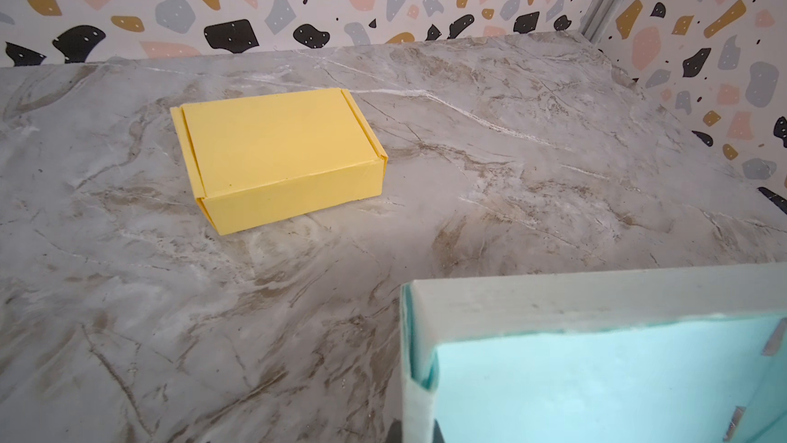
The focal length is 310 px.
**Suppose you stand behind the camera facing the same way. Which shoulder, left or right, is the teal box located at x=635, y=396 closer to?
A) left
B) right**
B

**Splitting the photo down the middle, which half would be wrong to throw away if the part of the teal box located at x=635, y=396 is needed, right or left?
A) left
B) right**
B

